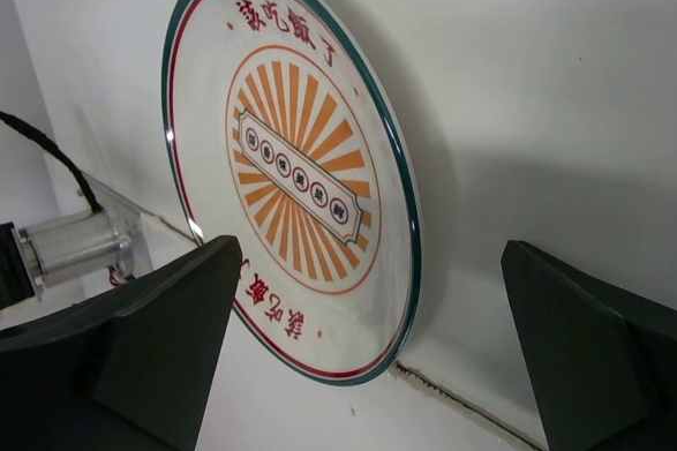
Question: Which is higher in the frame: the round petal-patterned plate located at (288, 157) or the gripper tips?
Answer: the round petal-patterned plate located at (288, 157)

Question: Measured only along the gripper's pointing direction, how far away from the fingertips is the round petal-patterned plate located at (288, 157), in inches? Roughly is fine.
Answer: 3

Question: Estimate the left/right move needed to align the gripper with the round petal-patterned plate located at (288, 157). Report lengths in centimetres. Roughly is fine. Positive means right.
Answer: -4

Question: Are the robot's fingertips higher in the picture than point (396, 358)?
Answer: yes

